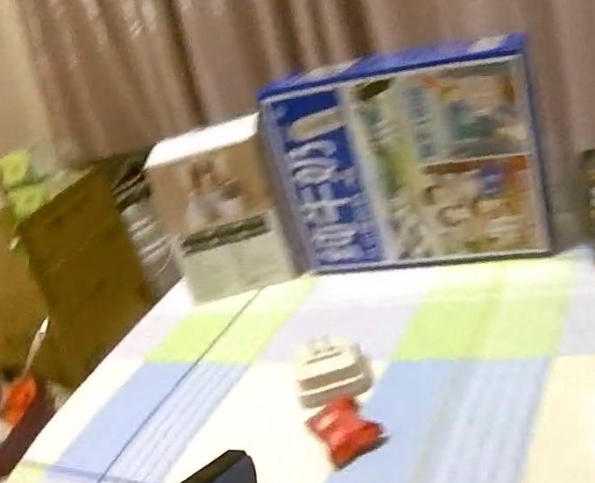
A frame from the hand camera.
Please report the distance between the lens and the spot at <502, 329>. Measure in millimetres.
561
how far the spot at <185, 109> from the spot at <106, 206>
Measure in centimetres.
38.6
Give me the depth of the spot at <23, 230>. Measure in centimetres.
126.1
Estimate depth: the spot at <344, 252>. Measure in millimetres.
742
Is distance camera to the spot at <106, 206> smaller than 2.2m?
Yes.
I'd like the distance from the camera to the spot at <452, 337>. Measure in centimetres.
57.4
